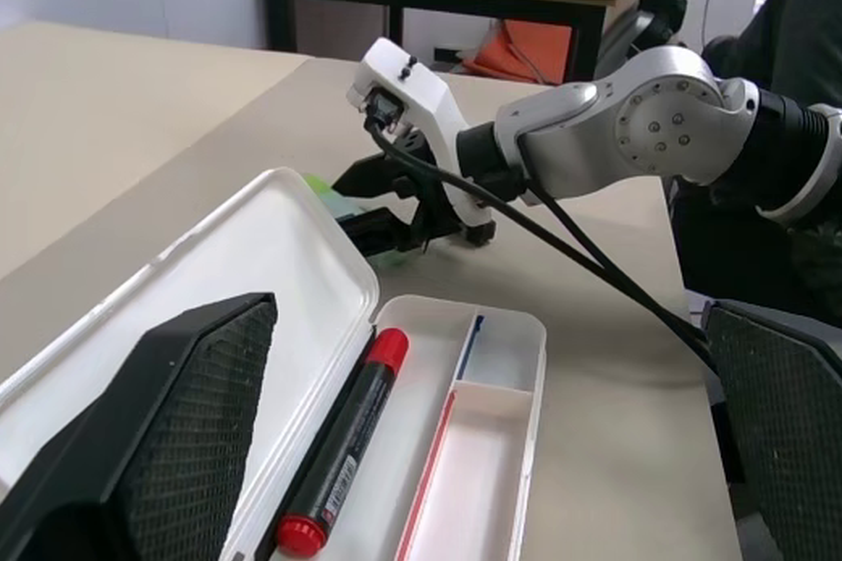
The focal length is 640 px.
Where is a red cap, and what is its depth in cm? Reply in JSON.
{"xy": [299, 535], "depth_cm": 22.4}
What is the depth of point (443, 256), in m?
0.40
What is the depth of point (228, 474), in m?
0.08
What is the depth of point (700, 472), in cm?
28.1
